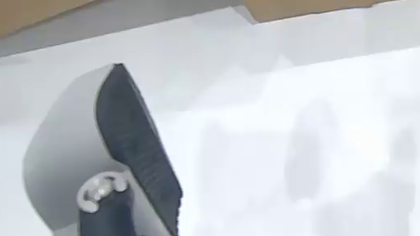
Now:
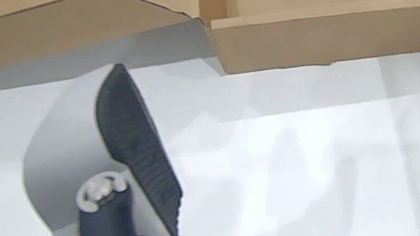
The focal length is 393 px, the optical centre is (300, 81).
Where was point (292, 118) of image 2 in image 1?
[330, 67]
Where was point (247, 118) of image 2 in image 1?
[279, 70]
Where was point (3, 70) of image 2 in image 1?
[42, 31]
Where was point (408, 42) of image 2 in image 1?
out of view
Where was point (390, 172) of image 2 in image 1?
out of view
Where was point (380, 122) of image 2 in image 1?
out of view
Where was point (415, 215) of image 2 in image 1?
out of view
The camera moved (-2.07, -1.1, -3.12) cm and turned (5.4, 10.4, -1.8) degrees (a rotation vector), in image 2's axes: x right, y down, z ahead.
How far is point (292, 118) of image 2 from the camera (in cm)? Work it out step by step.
Same point in image 1: (330, 67)
Lens distortion: small
With the camera's turn undone = (330, 67) rotated by (-5.4, -10.4, 1.8) degrees = (258, 104)
Parallax in x = 258 - 292 = -34 px
Pixels from centre = 258 - 300 = -42 px
Depth = (focal length × move right - pixels from centre × move ahead) / parallax = (393 × (-2.07) - (-42) × (-3.12)) / (-34) = (-813.51 - 131.04) / (-34) = -944.55 / (-34) = 27.8 cm
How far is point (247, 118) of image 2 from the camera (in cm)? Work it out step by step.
Same point in image 1: (279, 70)
Lens distortion: small
With the camera's turn undone = (279, 70) rotated by (-5.4, -10.4, 1.8) degrees = (206, 106)
Parallax in x = 206 - 247 = -41 px
Pixels from centre = 206 - 300 = -94 px
Depth = (focal length × move right - pixels from centre × move ahead) / parallax = (393 × (-2.07) - (-94) × (-3.12)) / (-41) = (-813.51 - 293.28) / (-41) = -1106.79 / (-41) = 27.0 cm
